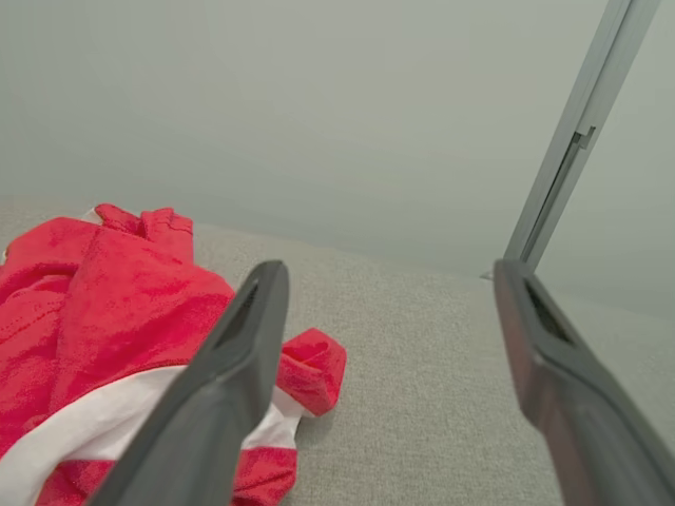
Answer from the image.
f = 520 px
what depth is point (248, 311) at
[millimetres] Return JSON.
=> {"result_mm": 94}
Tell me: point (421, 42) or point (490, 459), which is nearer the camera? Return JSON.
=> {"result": "point (490, 459)"}
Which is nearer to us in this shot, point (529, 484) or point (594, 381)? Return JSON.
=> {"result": "point (594, 381)"}
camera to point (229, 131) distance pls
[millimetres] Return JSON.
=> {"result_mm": 718}
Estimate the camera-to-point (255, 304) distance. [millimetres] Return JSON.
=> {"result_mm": 94}
